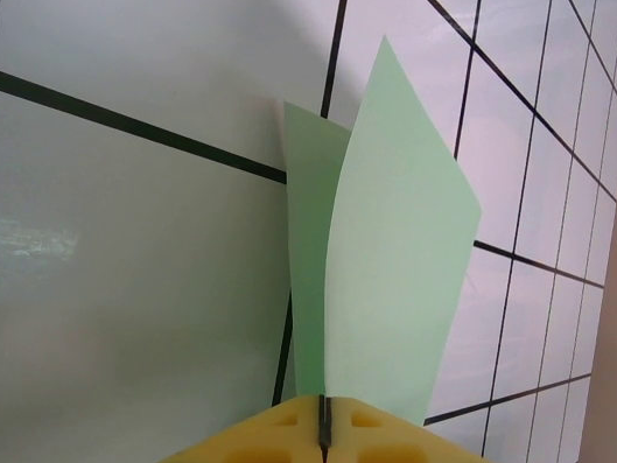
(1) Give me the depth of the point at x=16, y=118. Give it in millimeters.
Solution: Around 100 mm.
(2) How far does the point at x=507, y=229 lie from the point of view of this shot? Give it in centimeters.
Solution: Around 29.7 cm.
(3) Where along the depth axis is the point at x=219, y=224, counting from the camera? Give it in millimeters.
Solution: Around 139 mm.
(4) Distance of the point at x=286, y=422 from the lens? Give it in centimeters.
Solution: Around 7.9 cm.
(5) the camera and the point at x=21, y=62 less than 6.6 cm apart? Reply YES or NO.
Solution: NO.
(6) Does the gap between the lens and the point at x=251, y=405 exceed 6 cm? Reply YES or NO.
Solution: YES.
